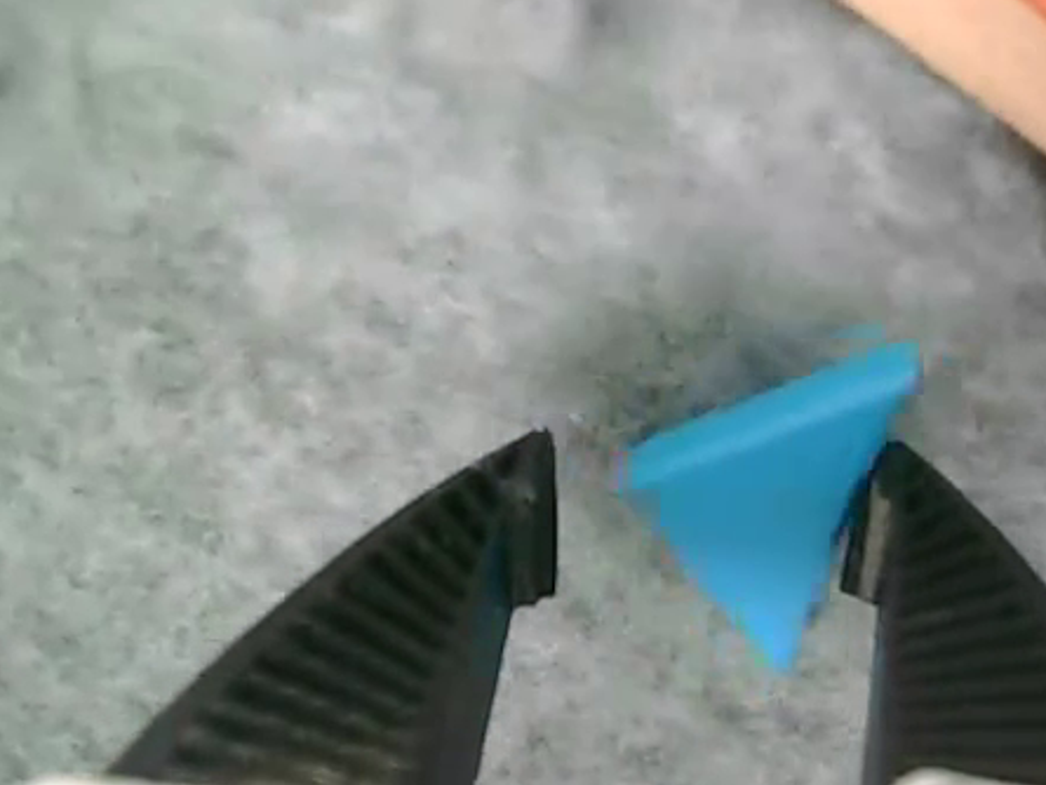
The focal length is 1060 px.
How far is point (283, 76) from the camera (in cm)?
11.0
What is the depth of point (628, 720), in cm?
14.3
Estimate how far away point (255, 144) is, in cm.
11.3
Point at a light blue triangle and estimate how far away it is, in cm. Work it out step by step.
Pixel: (779, 478)
Edges: (669, 429), (850, 508)
Apparent span = √((850 − 669)² + (508 − 429)²) = 197 px
Real span ≈ 2.2 cm
Depth = focal length × real span ÷ apparent span = 1060 × 2.2 ÷ 197 = 11.8 cm
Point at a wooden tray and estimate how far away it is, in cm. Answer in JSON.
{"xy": [976, 29], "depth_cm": 9.9}
